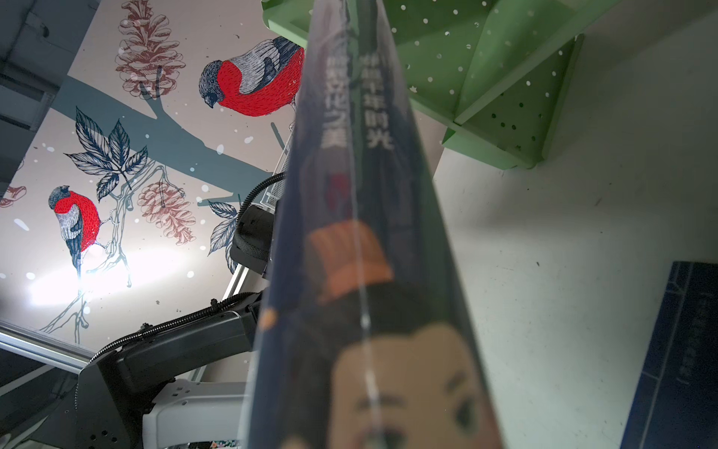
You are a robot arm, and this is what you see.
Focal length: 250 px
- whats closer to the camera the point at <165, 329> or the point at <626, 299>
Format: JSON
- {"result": "point at <626, 299>"}
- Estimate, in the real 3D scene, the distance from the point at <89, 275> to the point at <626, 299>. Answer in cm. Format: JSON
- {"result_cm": 96}
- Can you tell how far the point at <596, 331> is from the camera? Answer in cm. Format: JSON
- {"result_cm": 19}
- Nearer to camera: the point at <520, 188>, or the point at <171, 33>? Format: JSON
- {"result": "point at <520, 188>"}
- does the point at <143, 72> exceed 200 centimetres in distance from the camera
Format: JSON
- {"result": false}
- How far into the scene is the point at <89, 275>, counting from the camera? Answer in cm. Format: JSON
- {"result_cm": 62}
